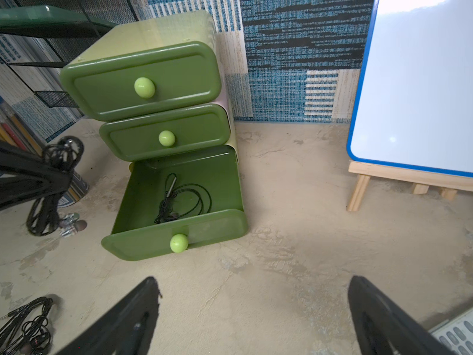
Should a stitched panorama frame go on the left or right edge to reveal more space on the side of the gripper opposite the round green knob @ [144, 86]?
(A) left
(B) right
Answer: B
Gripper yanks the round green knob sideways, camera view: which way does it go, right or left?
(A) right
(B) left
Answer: A
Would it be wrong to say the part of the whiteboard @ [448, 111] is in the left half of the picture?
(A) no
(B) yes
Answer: B
